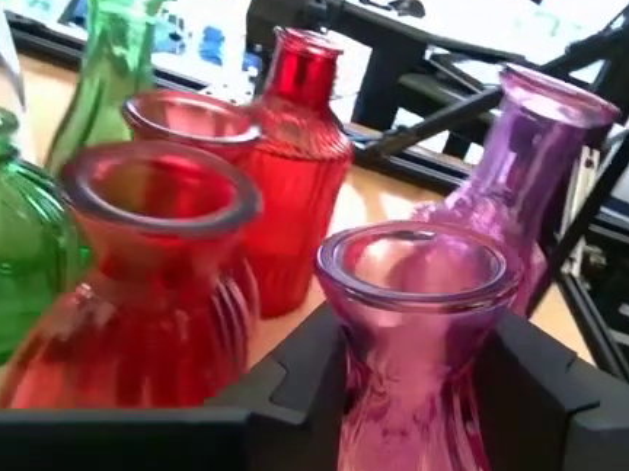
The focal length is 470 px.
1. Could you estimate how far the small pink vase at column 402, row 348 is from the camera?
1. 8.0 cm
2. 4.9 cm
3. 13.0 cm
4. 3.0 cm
1
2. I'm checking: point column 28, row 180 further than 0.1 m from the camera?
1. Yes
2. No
1
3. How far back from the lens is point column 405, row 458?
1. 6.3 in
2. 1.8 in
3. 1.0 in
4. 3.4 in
4
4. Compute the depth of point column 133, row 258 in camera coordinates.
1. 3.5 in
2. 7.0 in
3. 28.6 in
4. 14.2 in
1
